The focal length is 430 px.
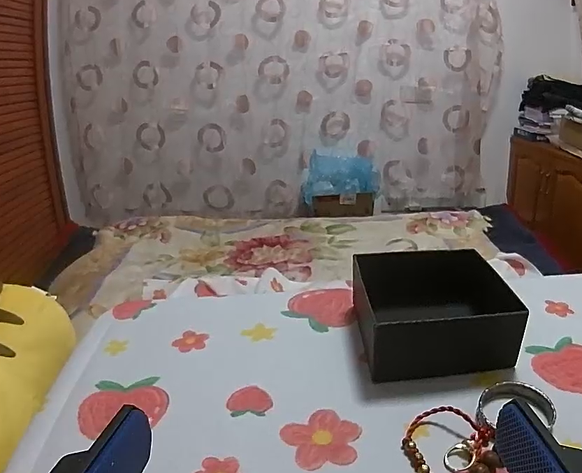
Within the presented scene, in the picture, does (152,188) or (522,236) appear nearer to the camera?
(522,236)

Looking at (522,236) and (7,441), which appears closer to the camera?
(7,441)

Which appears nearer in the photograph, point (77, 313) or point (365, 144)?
point (77, 313)

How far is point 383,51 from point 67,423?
215.3 centimetres

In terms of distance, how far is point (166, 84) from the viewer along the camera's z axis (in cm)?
204.1

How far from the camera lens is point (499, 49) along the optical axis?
1.981 m

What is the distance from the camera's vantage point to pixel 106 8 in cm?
187.7

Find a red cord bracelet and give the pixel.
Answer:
(430,432)

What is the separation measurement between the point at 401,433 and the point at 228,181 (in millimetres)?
2050

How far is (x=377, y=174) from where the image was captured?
223.0 centimetres

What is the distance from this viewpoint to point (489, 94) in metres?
2.060

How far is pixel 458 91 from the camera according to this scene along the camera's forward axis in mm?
2056

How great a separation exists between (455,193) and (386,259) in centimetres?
196.5

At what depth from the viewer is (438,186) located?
221.0cm

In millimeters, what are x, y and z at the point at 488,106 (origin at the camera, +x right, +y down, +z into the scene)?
(1047, -732, 2088)

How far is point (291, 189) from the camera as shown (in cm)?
226.3

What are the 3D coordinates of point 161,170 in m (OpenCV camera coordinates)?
(-0.688, -0.360, 2.193)

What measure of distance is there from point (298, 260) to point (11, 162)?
87.5 centimetres

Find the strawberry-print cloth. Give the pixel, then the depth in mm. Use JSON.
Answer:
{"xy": [214, 383], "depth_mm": 334}
